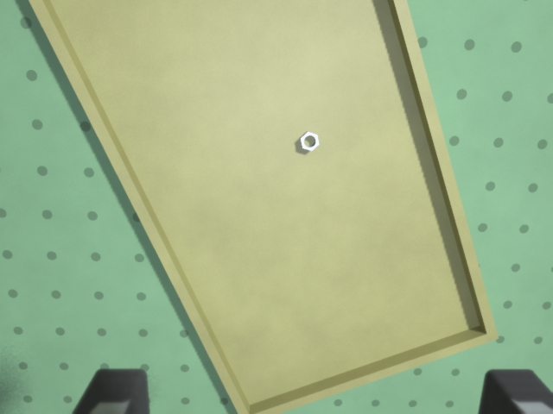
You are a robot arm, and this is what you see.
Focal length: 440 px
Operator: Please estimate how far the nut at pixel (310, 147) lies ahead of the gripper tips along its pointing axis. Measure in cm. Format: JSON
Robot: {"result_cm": 18.3}
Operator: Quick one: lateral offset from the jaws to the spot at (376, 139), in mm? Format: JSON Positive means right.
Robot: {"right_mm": 55}
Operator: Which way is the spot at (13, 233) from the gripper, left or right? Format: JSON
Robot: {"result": "left"}
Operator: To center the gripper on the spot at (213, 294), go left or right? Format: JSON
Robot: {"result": "left"}
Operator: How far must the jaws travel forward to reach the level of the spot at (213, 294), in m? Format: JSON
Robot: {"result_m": 0.186}
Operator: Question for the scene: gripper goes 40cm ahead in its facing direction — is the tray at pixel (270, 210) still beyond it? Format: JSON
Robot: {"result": false}
